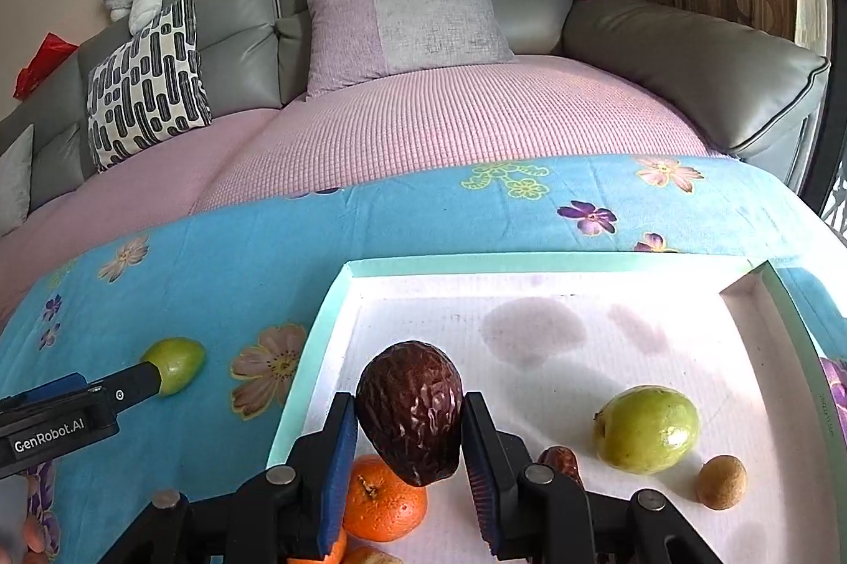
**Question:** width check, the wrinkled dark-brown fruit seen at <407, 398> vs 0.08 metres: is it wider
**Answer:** No.

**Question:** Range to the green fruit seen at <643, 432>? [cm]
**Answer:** 12.3 centimetres.

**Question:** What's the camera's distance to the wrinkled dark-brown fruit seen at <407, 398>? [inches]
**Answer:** 4.1 inches.

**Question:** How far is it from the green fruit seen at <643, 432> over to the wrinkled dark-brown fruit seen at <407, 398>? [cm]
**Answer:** 9.8 centimetres.

